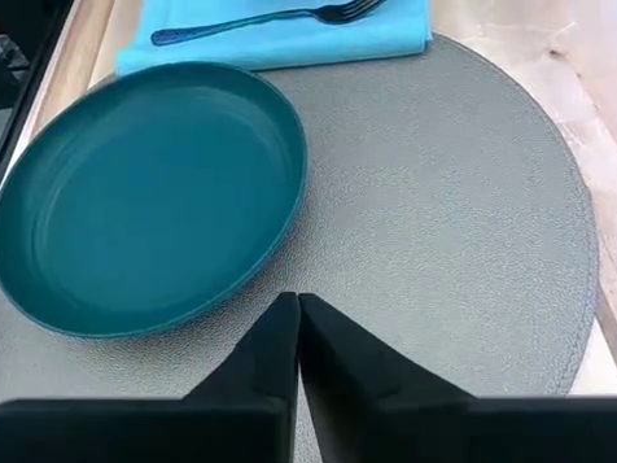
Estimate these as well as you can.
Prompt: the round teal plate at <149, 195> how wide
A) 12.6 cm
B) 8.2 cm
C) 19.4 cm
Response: C)

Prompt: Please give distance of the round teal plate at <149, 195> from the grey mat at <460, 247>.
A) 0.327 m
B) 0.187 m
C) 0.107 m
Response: B)

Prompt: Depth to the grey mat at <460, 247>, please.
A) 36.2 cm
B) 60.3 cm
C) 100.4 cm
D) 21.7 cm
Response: D)

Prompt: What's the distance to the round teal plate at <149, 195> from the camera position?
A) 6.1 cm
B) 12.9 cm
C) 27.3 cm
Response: C)

